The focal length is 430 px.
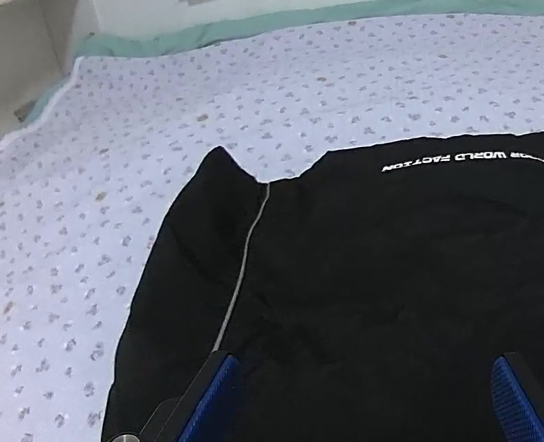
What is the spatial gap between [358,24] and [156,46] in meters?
0.64

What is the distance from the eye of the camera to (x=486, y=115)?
62.1cm

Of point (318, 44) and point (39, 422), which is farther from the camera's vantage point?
point (318, 44)

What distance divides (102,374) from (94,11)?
135.2 cm

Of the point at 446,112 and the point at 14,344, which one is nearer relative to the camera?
the point at 14,344

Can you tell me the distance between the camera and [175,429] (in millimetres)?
82

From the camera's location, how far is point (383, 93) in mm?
743

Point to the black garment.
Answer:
(448, 297)

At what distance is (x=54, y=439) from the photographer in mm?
336

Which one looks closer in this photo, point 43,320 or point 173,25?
point 43,320

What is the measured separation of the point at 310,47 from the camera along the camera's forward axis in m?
0.99

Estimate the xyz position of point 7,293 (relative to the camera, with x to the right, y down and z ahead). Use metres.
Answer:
(-0.408, 0.099, 0.548)

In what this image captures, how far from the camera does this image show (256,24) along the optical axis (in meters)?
1.15

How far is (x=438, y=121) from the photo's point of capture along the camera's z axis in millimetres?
636

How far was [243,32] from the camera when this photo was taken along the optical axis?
1153 millimetres

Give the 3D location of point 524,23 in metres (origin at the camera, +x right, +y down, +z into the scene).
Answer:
(0.593, -0.506, 0.838)

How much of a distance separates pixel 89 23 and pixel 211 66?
2.209 feet

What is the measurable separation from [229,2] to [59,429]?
3.932ft
